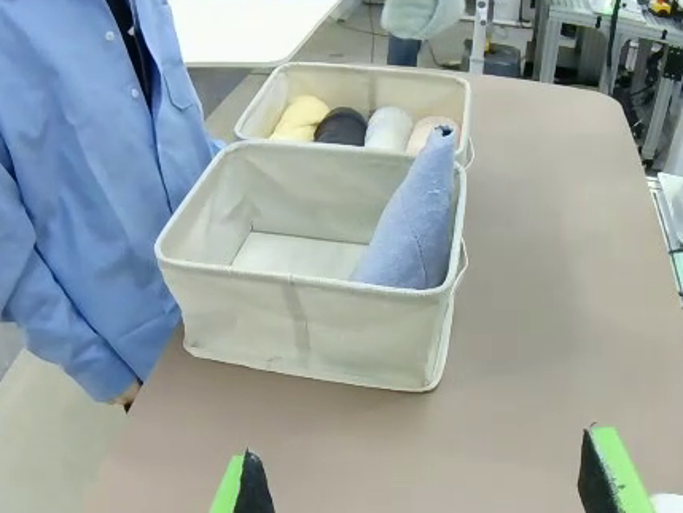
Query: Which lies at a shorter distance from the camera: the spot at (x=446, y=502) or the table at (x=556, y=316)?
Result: The spot at (x=446, y=502).
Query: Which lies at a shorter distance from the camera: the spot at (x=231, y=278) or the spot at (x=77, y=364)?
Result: The spot at (x=231, y=278).
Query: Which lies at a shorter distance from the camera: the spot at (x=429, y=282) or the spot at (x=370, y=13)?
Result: The spot at (x=429, y=282).
